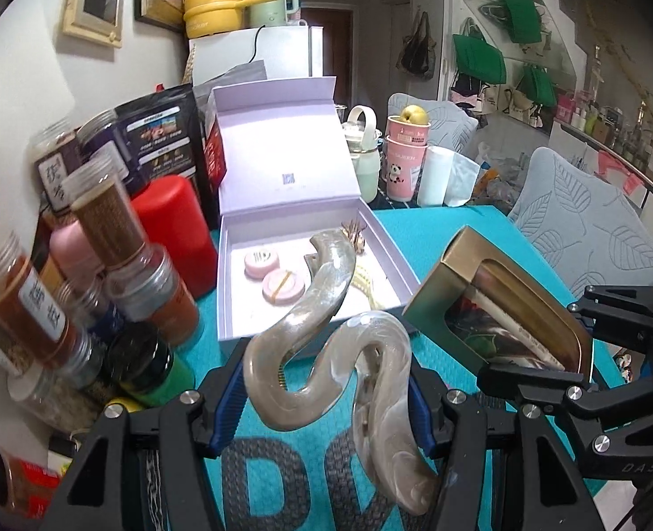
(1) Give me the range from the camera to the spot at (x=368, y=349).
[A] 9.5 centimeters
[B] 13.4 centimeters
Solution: [A] 9.5 centimeters
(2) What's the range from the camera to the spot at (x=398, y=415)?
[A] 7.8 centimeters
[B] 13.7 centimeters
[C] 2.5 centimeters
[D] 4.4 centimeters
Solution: [A] 7.8 centimeters
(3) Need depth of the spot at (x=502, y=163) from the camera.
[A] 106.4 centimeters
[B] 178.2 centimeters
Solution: [B] 178.2 centimeters
